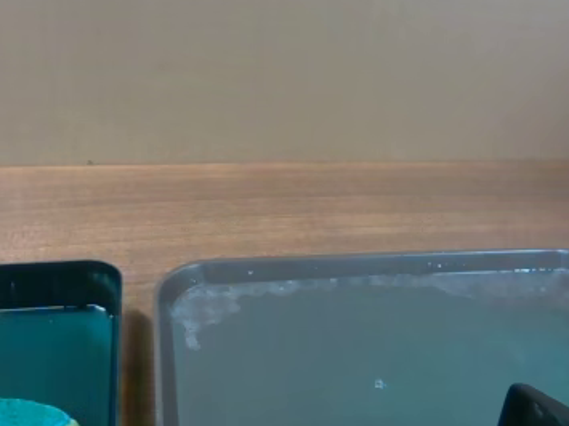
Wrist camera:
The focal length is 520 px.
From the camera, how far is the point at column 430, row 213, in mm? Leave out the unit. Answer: 561
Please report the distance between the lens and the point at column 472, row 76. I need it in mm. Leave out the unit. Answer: 648
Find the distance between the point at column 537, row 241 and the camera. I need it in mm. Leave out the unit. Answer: 536
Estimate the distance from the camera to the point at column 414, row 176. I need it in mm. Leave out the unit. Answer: 643
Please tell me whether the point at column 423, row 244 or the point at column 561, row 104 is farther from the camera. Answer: point at column 561, row 104
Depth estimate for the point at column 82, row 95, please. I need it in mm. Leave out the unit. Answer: 544
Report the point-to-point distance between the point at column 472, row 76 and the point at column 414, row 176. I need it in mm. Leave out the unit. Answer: 139
